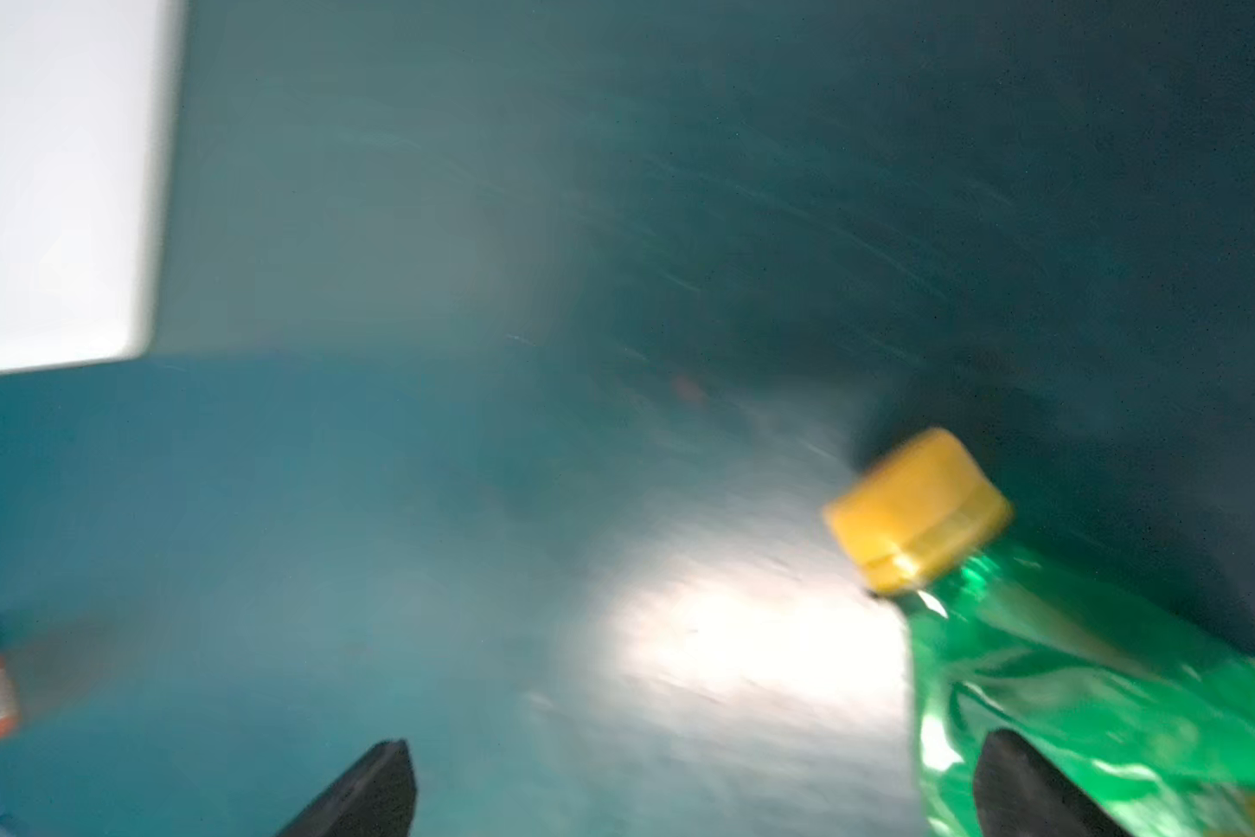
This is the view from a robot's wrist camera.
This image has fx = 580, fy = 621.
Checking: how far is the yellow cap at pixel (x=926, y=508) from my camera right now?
roughly 11.2 cm
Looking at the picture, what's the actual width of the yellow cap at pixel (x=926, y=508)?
roughly 3.0 cm
